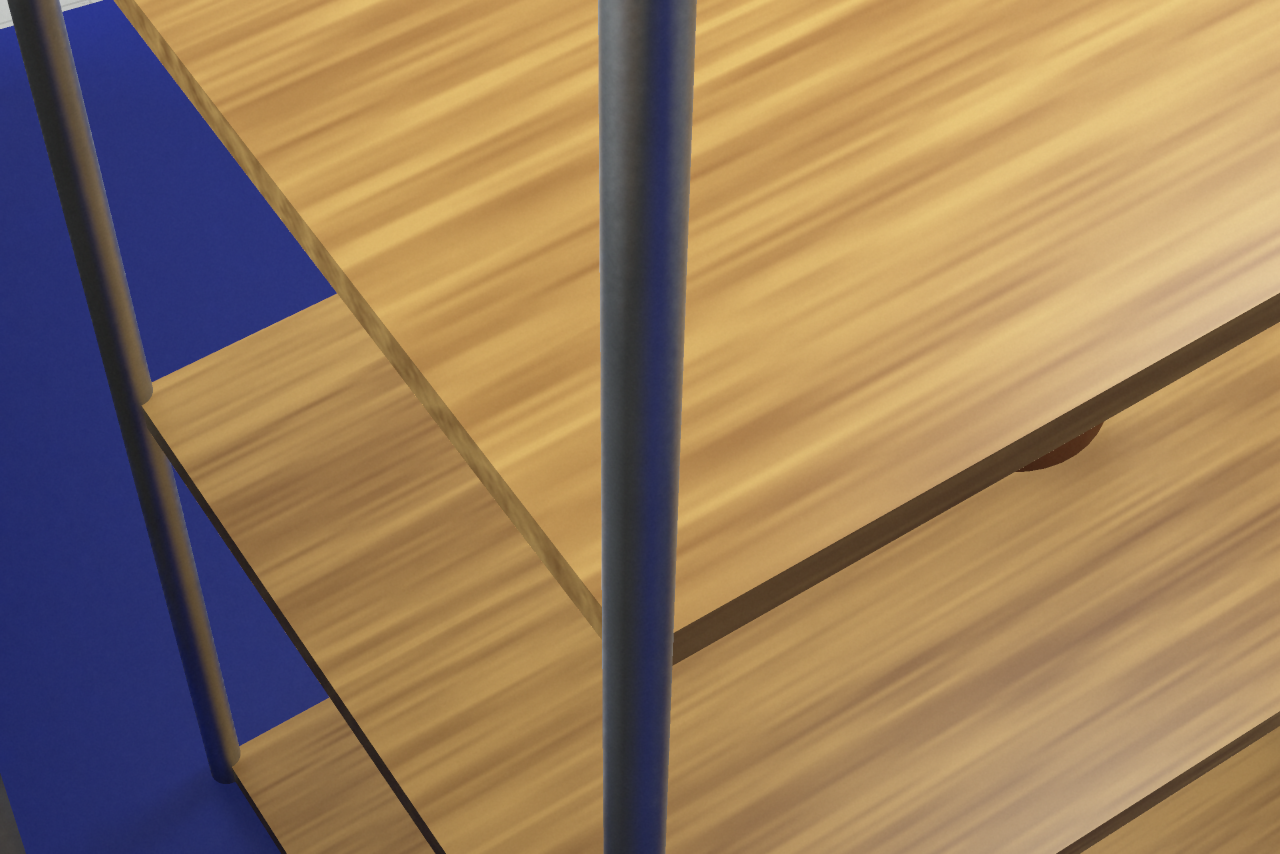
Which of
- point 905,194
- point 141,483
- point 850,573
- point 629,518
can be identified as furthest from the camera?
point 141,483

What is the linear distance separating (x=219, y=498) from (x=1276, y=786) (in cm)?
40.4

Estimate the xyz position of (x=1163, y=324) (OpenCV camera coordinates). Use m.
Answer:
(0.097, -0.019, 0.463)

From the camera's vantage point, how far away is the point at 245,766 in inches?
34.76

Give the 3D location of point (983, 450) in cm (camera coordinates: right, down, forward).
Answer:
(6.1, 0.4, 44.5)

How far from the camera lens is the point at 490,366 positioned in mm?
455

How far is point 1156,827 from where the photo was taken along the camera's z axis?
87.2 cm

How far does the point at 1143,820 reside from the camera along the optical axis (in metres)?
0.87

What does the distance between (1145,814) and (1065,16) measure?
17.09 inches

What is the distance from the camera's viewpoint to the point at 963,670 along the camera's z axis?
2.176 feet

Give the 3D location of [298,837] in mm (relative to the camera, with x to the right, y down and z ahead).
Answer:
(-118, 142, 866)

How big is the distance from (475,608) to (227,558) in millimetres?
297

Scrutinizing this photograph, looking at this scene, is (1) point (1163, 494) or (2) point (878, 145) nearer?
(2) point (878, 145)

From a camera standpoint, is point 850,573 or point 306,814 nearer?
point 850,573

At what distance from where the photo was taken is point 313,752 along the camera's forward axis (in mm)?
886

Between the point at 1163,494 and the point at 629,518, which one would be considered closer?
the point at 629,518

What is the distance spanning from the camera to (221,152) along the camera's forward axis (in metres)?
1.07

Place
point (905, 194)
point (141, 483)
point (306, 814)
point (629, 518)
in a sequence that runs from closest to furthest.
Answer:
point (629, 518)
point (905, 194)
point (141, 483)
point (306, 814)

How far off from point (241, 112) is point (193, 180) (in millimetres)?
583

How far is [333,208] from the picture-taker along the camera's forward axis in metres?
0.48

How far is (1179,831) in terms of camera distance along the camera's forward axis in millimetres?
871

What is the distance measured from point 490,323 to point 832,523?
76mm

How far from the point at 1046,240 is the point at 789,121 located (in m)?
0.06
